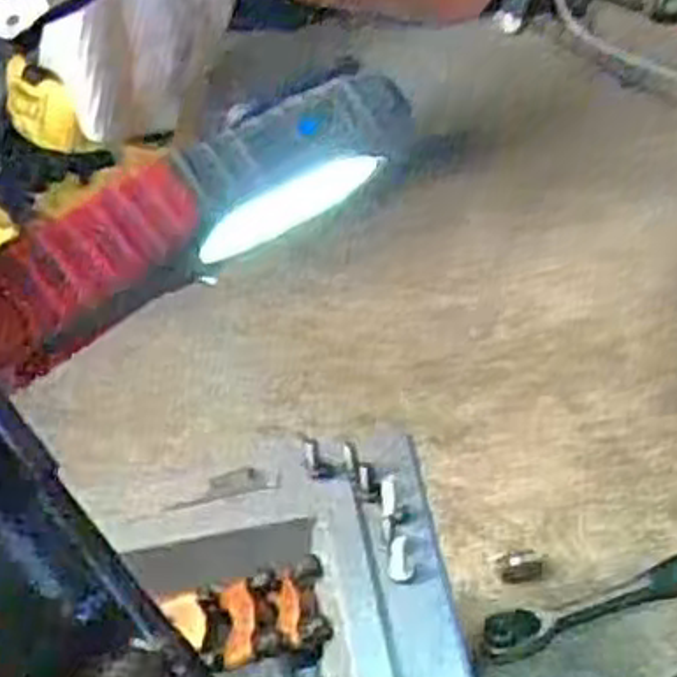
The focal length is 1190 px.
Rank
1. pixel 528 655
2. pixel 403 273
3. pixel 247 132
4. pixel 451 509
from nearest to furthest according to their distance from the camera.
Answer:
pixel 247 132 < pixel 528 655 < pixel 451 509 < pixel 403 273

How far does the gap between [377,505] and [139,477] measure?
0.951 feet

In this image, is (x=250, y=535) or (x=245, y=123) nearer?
(x=245, y=123)

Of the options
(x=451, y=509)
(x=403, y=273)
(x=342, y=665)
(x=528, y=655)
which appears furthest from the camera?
(x=403, y=273)

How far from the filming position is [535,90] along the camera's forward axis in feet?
3.39

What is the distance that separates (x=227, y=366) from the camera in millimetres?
869

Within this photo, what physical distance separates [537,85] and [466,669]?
619mm

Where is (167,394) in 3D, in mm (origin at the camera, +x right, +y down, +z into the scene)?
(-122, 40, 853)

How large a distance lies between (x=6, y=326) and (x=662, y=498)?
0.59 meters

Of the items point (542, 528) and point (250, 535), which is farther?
point (542, 528)

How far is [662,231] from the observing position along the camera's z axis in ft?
3.32

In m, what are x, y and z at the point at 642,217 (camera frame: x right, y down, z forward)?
(0.263, -0.105, 1.026)

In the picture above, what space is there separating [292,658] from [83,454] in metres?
0.31

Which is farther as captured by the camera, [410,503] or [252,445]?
[252,445]

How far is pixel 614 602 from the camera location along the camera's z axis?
2.442ft

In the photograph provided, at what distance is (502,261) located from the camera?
98.0 cm

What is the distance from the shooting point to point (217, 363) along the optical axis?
868mm

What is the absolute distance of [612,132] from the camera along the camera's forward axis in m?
1.04

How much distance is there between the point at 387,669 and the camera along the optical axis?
1.800ft

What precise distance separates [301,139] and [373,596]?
11.47 inches

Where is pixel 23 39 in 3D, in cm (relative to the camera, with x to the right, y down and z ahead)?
(-11.1, -10.5, 42.8)

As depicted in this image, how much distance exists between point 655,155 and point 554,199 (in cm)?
9.6

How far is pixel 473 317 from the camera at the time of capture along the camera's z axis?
3.040 feet
